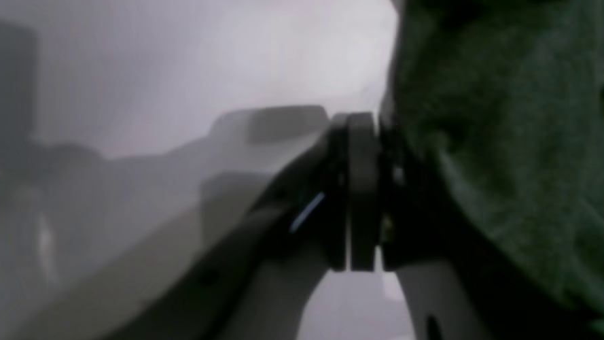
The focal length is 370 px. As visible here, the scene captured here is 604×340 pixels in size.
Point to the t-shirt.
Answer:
(598, 146)

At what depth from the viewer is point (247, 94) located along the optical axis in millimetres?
124

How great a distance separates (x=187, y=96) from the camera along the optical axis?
121 mm

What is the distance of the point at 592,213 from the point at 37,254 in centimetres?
23.5

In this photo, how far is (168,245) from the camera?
13.0cm

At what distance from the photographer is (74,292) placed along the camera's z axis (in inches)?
5.04

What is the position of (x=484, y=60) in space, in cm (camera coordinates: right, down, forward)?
(6.7, -4.1, 12.6)

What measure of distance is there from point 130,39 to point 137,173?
40 millimetres

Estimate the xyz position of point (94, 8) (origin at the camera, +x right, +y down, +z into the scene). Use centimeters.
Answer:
(-5.7, -4.5, 11.1)

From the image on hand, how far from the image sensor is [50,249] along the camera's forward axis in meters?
0.12

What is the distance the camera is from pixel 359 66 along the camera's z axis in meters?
0.13

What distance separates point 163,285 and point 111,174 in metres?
0.04

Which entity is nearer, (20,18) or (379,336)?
(20,18)

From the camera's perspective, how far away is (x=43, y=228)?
0.402 ft

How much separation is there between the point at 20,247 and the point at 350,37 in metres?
0.12

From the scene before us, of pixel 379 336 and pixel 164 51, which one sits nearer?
pixel 164 51

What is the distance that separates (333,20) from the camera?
12.3cm

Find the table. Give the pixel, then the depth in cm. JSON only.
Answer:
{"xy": [154, 9], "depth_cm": 11.4}
